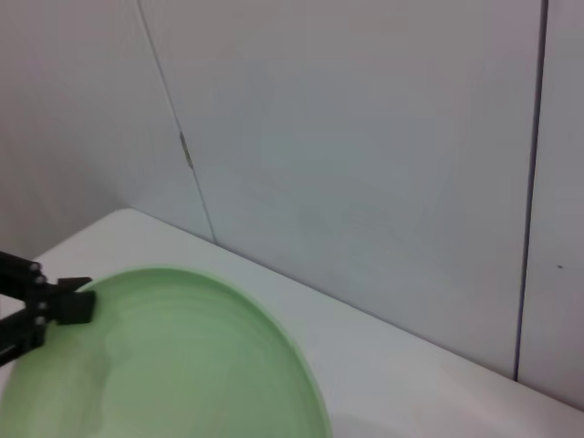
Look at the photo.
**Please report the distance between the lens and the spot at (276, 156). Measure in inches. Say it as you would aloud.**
Twenty-one inches

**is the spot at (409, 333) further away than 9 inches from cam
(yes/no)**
Yes

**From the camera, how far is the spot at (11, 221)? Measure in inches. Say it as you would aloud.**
Fifty inches

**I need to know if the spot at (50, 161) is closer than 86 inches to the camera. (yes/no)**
Yes

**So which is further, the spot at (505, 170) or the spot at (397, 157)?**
The spot at (397, 157)

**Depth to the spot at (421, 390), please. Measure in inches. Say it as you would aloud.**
Nineteen inches

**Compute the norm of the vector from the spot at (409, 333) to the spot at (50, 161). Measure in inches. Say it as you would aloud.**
Twenty-eight inches

